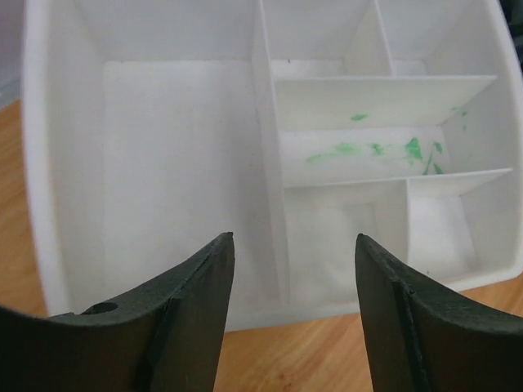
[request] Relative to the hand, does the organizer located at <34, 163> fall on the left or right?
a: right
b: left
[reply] b: left
